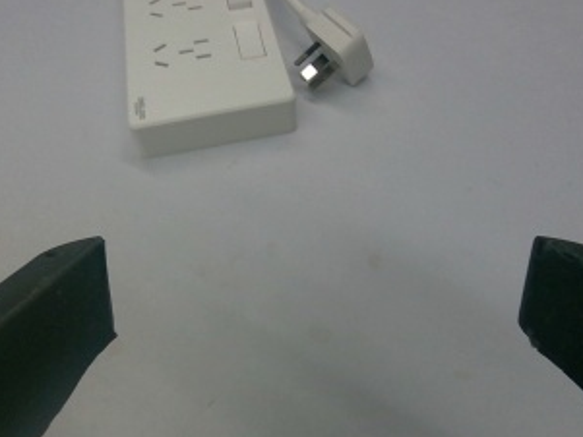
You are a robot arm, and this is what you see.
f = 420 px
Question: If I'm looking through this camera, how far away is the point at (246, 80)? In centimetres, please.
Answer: 22.0

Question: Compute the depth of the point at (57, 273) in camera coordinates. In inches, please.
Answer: 2.8

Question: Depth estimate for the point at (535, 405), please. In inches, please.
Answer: 6.5

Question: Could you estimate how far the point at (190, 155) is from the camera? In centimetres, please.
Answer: 22.6

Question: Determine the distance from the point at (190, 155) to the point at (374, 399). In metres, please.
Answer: 0.150

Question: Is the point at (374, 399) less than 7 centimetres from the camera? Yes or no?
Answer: No

